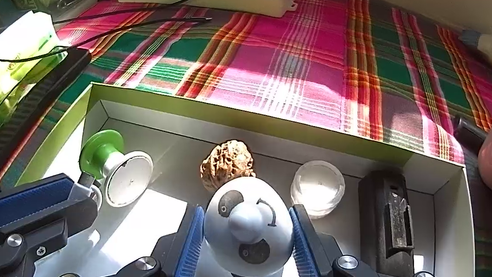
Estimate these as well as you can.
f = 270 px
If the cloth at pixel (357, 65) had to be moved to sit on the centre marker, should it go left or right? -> left
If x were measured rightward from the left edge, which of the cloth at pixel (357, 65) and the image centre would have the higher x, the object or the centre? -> the object
